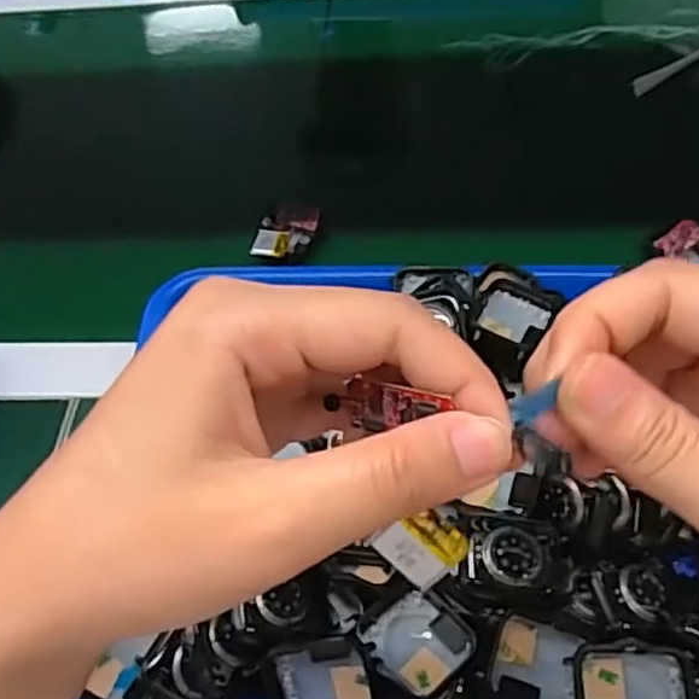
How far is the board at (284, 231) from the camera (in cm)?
47.6
